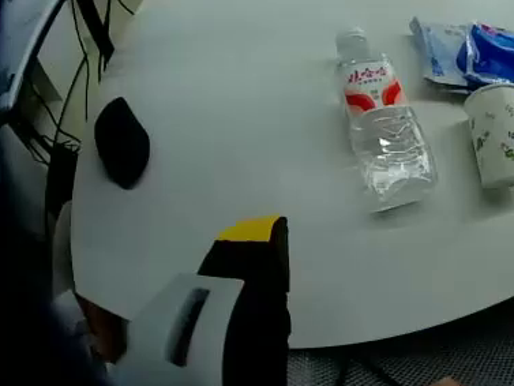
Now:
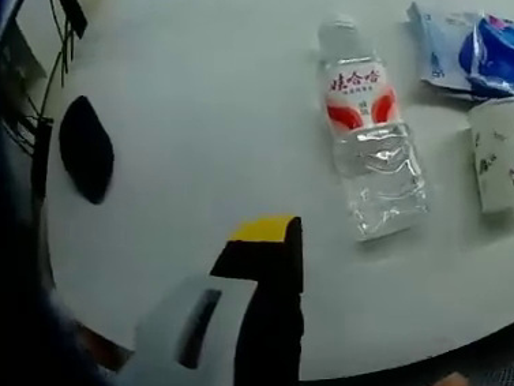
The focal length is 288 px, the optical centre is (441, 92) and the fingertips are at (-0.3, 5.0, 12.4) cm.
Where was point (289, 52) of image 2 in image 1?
[305, 61]
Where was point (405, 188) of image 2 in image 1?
[414, 167]
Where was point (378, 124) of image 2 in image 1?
[388, 106]
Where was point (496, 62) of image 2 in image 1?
[489, 61]
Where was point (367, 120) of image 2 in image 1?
[378, 103]
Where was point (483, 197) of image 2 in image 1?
[482, 173]
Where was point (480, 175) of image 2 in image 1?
[478, 153]
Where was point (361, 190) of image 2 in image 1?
[375, 168]
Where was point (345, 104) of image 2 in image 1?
[360, 92]
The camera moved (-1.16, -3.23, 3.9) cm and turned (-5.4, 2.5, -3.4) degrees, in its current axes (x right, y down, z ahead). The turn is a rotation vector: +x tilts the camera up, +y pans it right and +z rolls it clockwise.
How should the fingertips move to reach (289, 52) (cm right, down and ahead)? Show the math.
In image 1: (305, 61)
Lens distortion: large, but it has little effect on this depth
With the camera's turn undone = (305, 61) rotated by (5.4, -2.5, 3.4) degrees = (290, 23)
Disparity in y = 23 − 52 = -29 px
Pixels from centre = 23 − 92 = -69 px
Depth = (focal length × move down − pixels from centre × move ahead) ÷ disparity = (288 × (-3.23) − (-69) × 3.9) ÷ (-29) = (-930.24 − (-269.1)) ÷ (-29) = -661.14 ÷ (-29) = 22.8 cm
Right of the camera ≈ -13.4 cm
Down from the camera ≈ -3.5 cm
Offset = (right, down, depth) − fingertips = (-13.4, -3.5, 22.8) − (-0.3, 5.0, 12.4) = (-13.1, -8.5, 10.4) cm
If I closed now, would that point be between the fingertips? no
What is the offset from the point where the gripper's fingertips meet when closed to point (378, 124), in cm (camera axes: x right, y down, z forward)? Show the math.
In image 1: (388, 106)
Lens distortion: small
With the camera's turn undone = (388, 106) rotated by (5.4, -2.5, 3.4) degrees = (375, 75)
Disparity in y = 75 − 124 = -49 px
Pixels from centre = 75 − 92 = -17 px
Depth = (focal length × move down − pixels from centre × move ahead) ÷ disparity = (288 × (-3.23) − (-17) × 3.9) ÷ (-49) = (-930.24 − (-66.3)) ÷ (-49) = -863.94 ÷ (-49) = 17.6 cm
Right of the camera = (x − centre x) × depth ÷ focal length = (378 − 441) × 17.6 ÷ 288 = -3.9 cm
Down from the camera = (y − centre y) × depth ÷ focal length = (124 − 92) × 17.6 ÷ 288 = 2.0 cm
Offset = (right, down, depth) − fingertips = (-3.9, 2.0, 17.6) − (-0.3, 5.0, 12.4) = (-3.6, -3.0, 5.2) cm
If I closed now, would that point be between the fingertips? no
